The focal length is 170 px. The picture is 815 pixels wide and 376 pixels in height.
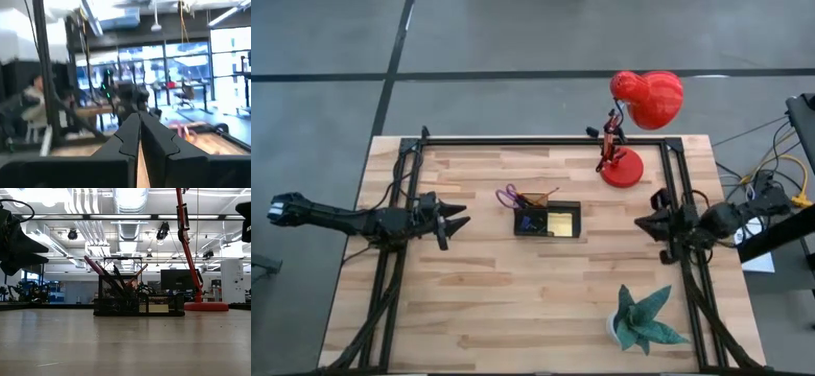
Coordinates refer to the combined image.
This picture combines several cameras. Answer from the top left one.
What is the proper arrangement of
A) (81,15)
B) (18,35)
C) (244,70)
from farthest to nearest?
(244,70)
(81,15)
(18,35)

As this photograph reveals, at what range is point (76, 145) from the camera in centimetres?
77.2

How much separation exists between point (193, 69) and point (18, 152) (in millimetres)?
4394

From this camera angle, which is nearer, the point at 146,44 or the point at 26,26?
the point at 26,26

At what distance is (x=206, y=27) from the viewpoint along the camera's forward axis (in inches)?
173.46

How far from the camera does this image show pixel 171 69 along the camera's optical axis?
440.8 centimetres

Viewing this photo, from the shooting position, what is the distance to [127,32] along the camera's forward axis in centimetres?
439.5

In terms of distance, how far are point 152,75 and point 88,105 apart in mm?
2814

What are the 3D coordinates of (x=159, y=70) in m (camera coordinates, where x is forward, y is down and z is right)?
(4.406, -0.619, 0.889)

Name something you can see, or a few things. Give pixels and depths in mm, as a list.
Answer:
- person [33,105]: 939 mm

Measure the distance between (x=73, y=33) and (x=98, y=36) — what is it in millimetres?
1259

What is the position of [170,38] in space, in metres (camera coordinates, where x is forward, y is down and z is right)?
(4.417, -1.457, 1.170)

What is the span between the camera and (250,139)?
8.003 feet

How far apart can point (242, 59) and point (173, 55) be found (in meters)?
1.695

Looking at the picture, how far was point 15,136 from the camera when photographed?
2.563 ft

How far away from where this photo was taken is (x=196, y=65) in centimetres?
440.8

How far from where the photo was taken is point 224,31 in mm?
4340

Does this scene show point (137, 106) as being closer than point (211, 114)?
Yes
